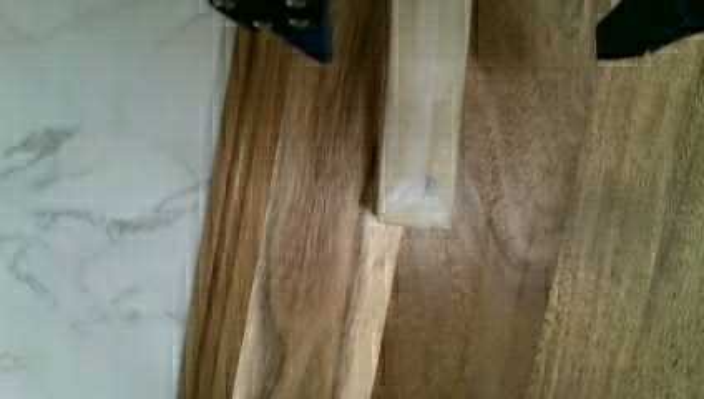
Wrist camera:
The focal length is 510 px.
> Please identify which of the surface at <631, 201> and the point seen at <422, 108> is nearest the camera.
point seen at <422, 108>
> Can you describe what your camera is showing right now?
I'm looking down at a wooden surface made of strips in lighter and darker browns, with a white, grey-veined marble-look surface to the left. A long, pale cream block lies on the wood, reaching down from the top of the view. Parts of my dark gripper show at the top, on either side of the block.
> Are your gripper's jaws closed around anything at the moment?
No, the jaws are wide apart and not touching anything.
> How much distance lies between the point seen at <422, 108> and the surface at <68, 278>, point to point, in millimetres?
193
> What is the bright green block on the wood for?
The block is pale cream, not green.
